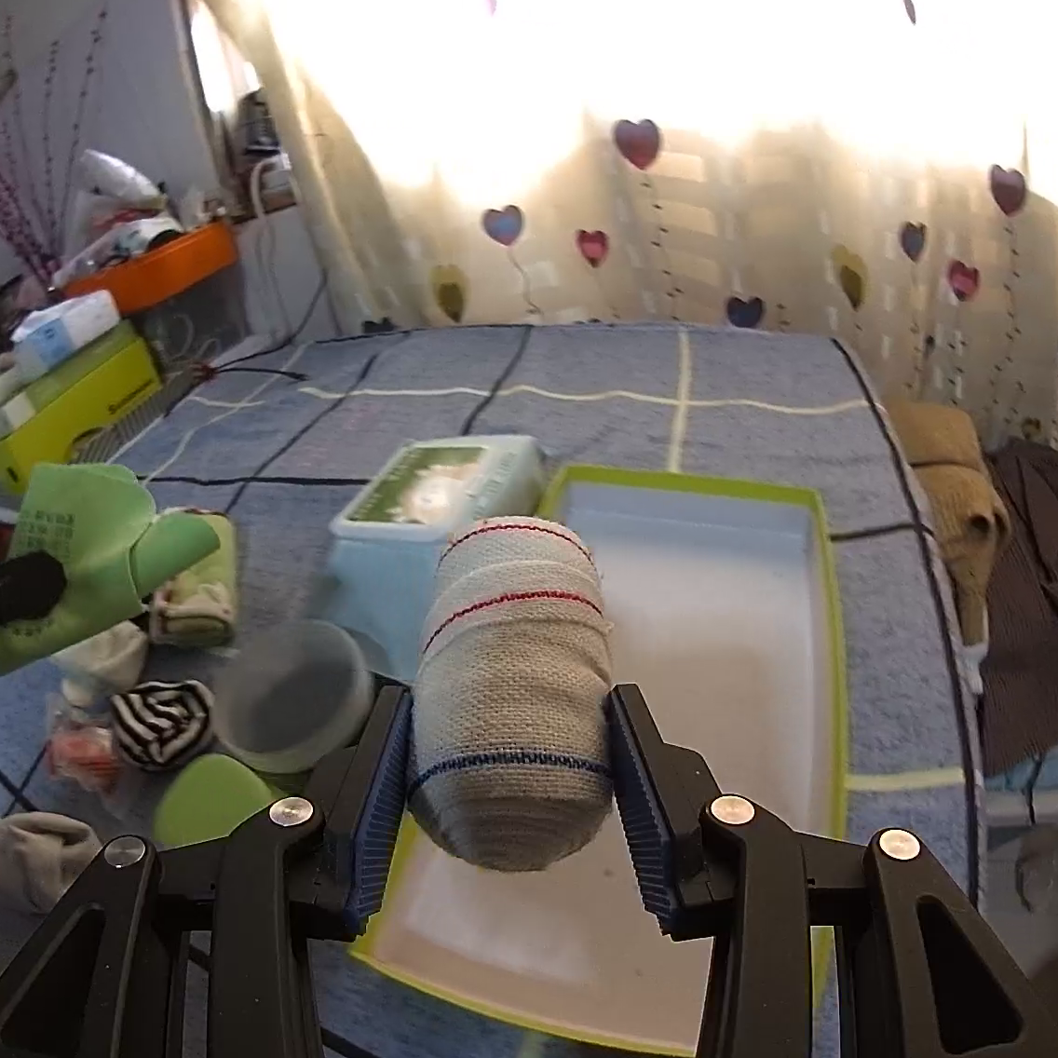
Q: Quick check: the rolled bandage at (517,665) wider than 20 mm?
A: Yes.
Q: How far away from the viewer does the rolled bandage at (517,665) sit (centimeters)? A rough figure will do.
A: 11 cm.
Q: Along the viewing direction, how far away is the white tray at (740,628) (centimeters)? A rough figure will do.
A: 27 cm.
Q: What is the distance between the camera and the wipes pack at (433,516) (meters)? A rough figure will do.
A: 0.26 m.
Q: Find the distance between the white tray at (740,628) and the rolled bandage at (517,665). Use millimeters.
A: 201 mm.
